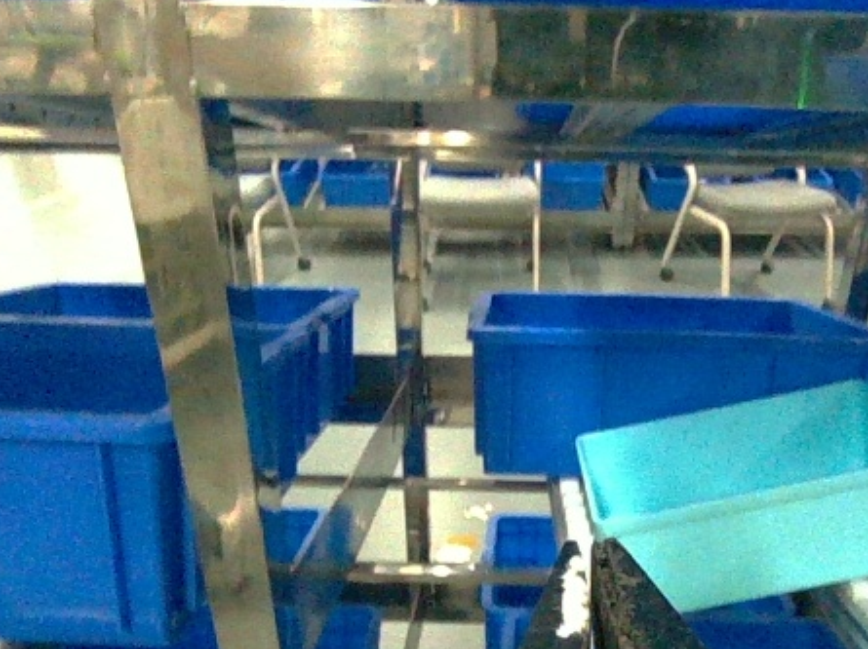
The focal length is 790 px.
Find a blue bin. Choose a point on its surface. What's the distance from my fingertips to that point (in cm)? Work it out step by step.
Where the fingertips would meet: at (587, 570), depth ≈ 10.0 cm
Blue bin: at (531, 371), depth ≈ 87.0 cm
Ahead = object depth - fingertip depth = 87.0 - 10.0 = 77.0 cm
Right of the fingertips ≈ 0.4 cm
Down from the fingertips ≈ -4.7 cm
Straight-line distance = √(ahead² + right² + down²) = √(77.0² + 0.4² + (-4.7)²) = 77.1 cm
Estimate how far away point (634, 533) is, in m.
0.648
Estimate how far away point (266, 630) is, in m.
0.457
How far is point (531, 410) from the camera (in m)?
0.886
